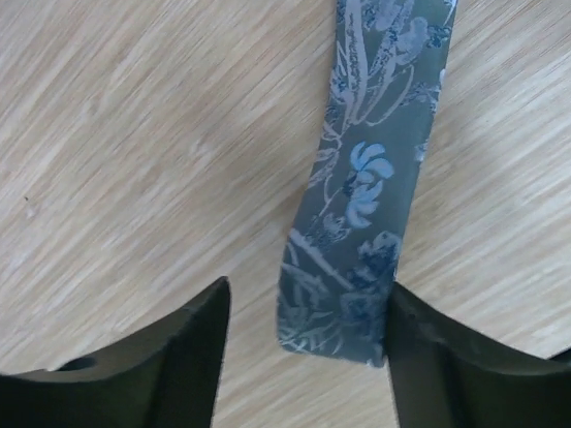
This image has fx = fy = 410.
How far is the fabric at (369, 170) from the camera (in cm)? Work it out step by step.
Real span: about 3.6 cm
Edge pixels: (316, 159), (416, 180)
Span in the image = sqrt((416 - 316)^2 + (180 - 159)^2) = 102 px
Distance = focal length * real span / span in the image = 410 * 3.6 / 102 = 14.5 cm
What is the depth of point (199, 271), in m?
0.20
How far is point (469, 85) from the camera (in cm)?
15.4
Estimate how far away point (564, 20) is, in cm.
14.3
